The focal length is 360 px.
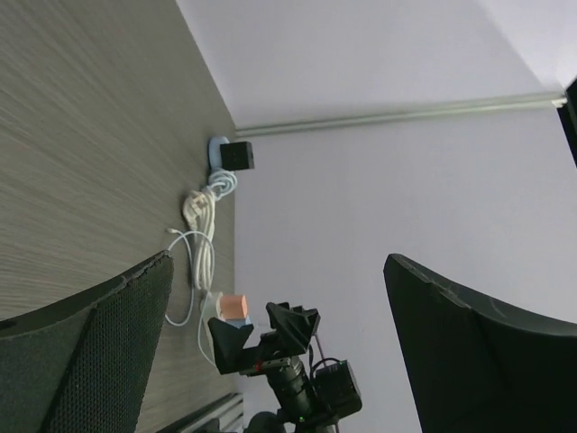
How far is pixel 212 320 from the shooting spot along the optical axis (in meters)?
0.488

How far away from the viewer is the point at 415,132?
102.1 cm

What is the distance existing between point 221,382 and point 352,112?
78.8 cm

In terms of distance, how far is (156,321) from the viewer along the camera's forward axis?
130 millimetres

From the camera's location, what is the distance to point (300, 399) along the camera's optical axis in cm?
51.4

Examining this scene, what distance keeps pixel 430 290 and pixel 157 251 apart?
45.3cm

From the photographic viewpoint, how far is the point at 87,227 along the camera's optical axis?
0.353 meters

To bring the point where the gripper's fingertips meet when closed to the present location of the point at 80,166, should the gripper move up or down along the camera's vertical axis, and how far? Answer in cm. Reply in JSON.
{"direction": "up", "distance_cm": 7.0}

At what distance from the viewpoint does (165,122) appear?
0.554 metres

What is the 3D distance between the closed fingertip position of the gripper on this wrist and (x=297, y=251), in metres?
0.802

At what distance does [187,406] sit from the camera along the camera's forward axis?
551 mm

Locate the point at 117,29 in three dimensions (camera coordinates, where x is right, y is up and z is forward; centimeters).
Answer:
(-21.4, 23.5, 43.5)

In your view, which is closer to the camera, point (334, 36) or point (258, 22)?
point (258, 22)

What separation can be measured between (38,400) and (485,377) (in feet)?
0.304

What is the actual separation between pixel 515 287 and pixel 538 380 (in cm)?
95.7

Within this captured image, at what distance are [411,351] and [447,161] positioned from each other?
969mm

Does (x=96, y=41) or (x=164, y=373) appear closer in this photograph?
(x=96, y=41)

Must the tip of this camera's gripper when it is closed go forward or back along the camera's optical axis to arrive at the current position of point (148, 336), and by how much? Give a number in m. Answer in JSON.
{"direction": "back", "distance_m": 0.027}

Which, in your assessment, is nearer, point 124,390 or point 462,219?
point 124,390

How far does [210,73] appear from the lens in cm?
83.6

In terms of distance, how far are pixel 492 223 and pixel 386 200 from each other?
0.277m

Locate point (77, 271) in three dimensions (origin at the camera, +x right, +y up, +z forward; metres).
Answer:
(-0.201, -0.050, 0.332)

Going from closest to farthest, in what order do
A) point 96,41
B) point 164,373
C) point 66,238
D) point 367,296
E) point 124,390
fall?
point 124,390 → point 66,238 → point 96,41 → point 164,373 → point 367,296

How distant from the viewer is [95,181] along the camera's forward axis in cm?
37.0

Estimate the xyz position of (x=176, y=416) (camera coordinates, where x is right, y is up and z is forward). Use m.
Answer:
(-0.165, -0.288, 0.511)

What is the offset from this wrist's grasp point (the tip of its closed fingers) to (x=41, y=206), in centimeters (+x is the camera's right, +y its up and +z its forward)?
(-20.7, 2.9, 14.8)

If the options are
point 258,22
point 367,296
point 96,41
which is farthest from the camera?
point 367,296
